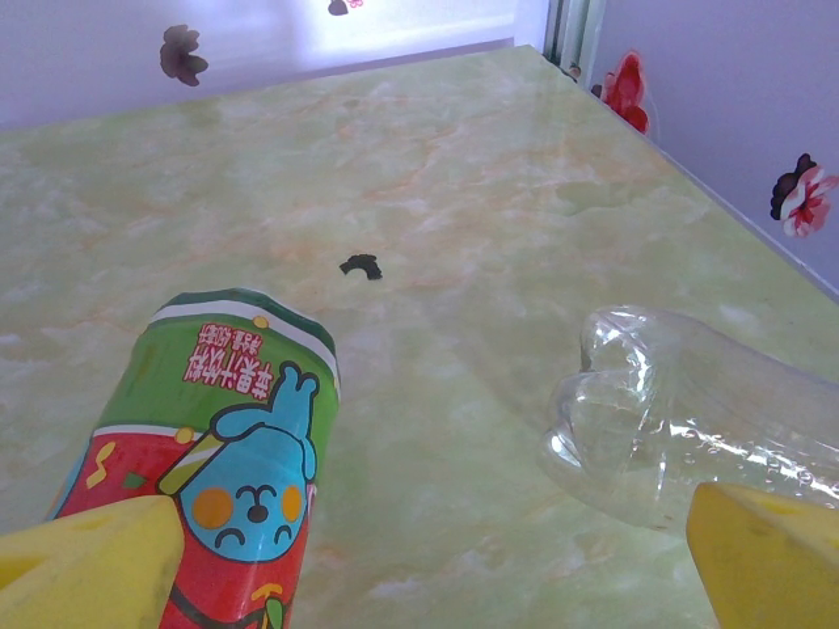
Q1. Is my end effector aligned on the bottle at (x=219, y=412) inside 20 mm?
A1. nope

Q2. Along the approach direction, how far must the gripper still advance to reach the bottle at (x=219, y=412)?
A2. 3.3 cm

